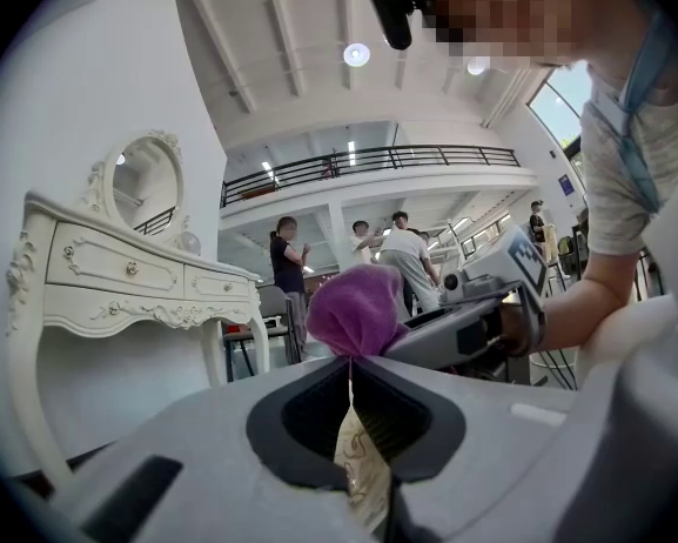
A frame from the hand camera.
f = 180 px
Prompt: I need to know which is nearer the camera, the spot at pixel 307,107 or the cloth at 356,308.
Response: the cloth at 356,308

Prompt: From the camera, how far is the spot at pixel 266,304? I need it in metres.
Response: around 1.45m

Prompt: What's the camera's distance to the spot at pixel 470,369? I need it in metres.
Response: around 0.12m

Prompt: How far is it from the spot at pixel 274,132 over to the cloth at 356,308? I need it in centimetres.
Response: around 517cm

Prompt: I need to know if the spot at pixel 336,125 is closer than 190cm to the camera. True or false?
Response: false

